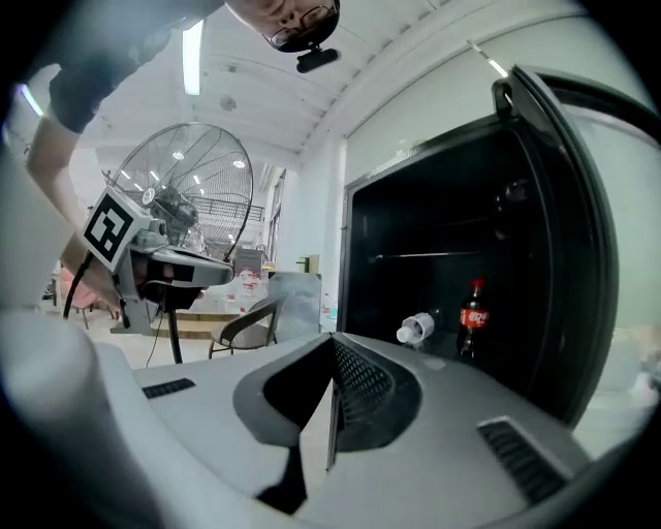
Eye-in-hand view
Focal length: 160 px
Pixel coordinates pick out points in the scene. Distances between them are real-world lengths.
From the spot at pixel (387, 253) to the spot at pixel (336, 191) it is 62.0 inches.
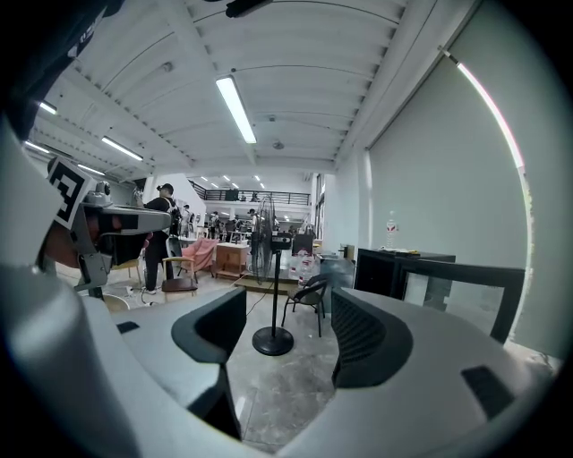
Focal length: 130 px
From the spot at pixel (181, 149) to the spot at pixel (316, 329) it is 184.8 inches.
